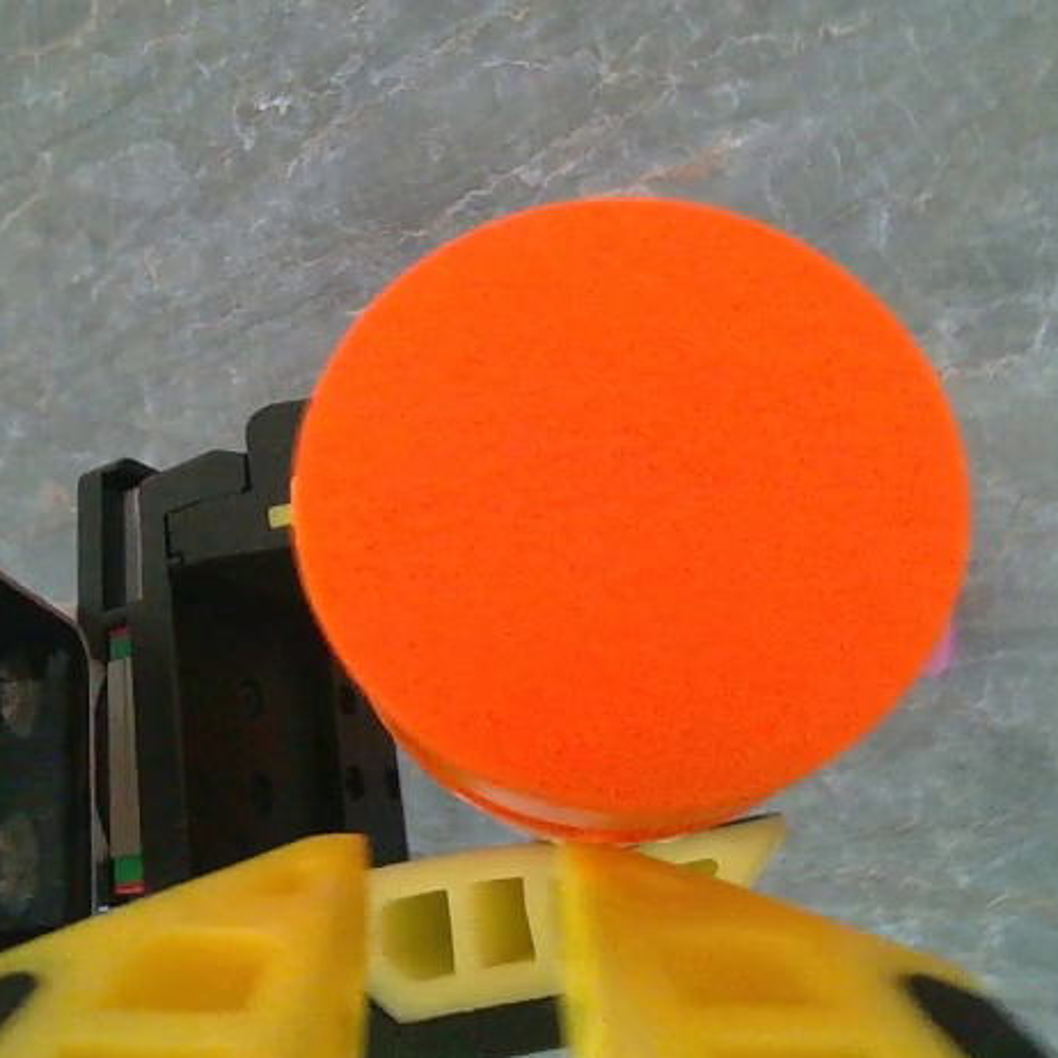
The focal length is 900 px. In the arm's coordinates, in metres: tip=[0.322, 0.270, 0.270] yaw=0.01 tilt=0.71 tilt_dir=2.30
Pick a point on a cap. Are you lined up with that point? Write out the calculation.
Cap: pixel (626, 504)
Going straight down, the gripper lands at: (824, 680)
Gap right in the image: about 0.025 m (measured in the arm's xy plane; from this camera angle, the point appears left of the landing spot)
Gap up in the image: about 0.036 m
Image right, in the arm's axes = (cos(yaw), sin(yaw)) = (cos(0.01), sin(0.01)) = (1.000, 0.010)
Image up, in the arm's axes = (-sin(yaw), cos(yaw)) = (-0.010, 1.000)
Move = gap right * image right + gap up * image up = 0.025 * (1.000, 0.010) + 0.036 * (-0.010, 1.000) = (0.025, 0.036) m
New position = tip + move = (0.322, 0.270) + (0.025, 0.036) = (0.347, 0.306) m
Distance to move = sqrt(0.025^2 + 0.036^2) = 0.044 m
Lined up (within 0.02 m)? 0.044 >= 0.02, so no
